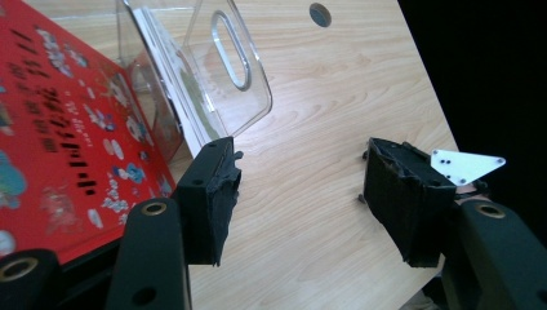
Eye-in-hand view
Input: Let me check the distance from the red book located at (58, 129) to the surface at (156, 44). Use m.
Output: approximately 0.108 m
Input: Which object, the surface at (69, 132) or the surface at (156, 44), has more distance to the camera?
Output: the surface at (156, 44)
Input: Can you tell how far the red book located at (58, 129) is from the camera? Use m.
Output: approximately 0.166 m
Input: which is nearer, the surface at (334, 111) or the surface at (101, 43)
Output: the surface at (101, 43)
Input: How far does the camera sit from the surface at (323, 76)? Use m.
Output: approximately 0.481 m
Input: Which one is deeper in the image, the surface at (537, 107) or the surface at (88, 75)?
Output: the surface at (537, 107)
